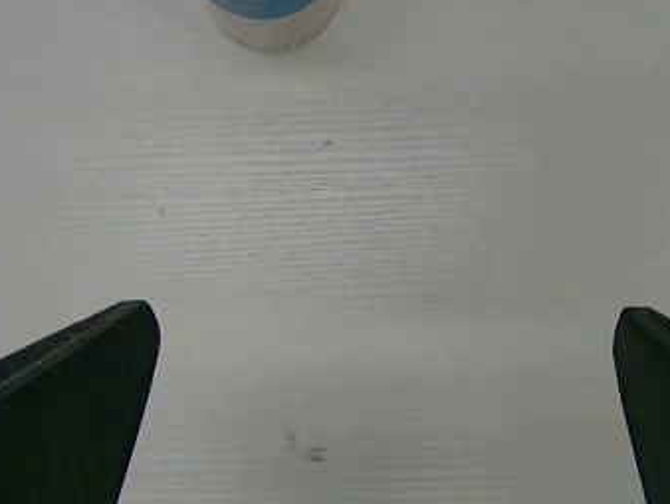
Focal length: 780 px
Which of the two, point (609, 427) or point (647, 431), is further from the camera?
Options: point (647, 431) | point (609, 427)
Answer: point (609, 427)
Find the depth of point (577, 157).
Options: 33 centimeters | 11 centimeters | 19 centimeters
Answer: 33 centimeters
How far away from the viewer does point (635, 403) sit?
Options: 13 centimeters | 6 centimeters
Answer: 13 centimeters
Estimate the distance between the camera and point (153, 169).
Options: 15 centimeters | 33 centimeters
Answer: 33 centimeters
